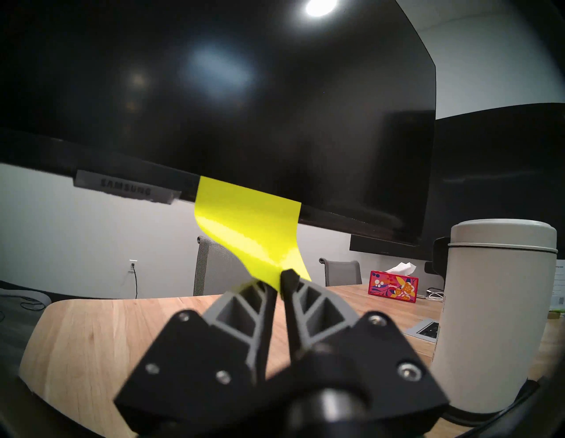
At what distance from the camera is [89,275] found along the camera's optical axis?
183.4 centimetres

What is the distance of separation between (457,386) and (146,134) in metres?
0.402

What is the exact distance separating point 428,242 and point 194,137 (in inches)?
59.85

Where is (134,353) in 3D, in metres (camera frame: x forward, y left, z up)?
(0.286, 0.227, -0.211)

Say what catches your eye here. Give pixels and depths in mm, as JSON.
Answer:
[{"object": "sticky note", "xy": [250, 226], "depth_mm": 130}]

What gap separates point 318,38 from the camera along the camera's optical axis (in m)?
0.153

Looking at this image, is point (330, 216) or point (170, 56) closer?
point (170, 56)

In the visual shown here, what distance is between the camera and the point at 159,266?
222.2cm

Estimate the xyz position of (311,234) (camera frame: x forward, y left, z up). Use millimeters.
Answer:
(2138, -310, -170)

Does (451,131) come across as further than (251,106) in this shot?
Yes

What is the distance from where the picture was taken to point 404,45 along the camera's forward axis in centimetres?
25.2

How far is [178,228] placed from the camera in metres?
2.314

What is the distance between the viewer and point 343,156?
188mm

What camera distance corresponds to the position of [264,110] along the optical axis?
0.133 meters

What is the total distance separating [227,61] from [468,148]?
1.597 m

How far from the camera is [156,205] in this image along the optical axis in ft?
7.113

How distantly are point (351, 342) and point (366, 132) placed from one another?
202mm

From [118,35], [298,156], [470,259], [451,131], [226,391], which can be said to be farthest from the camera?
[451,131]
